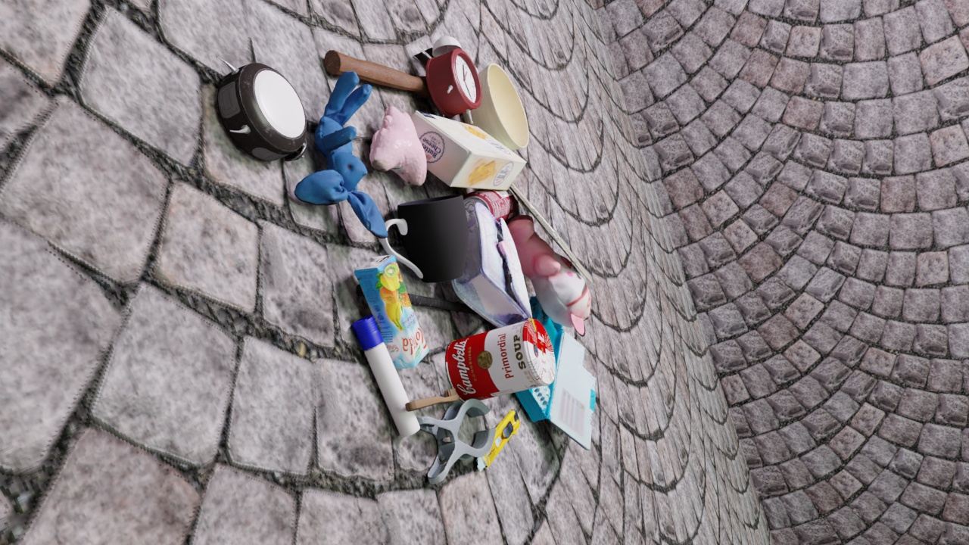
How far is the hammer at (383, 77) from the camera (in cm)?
96.9
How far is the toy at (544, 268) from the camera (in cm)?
113.3
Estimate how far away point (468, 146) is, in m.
0.972
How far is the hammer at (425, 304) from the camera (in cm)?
89.3
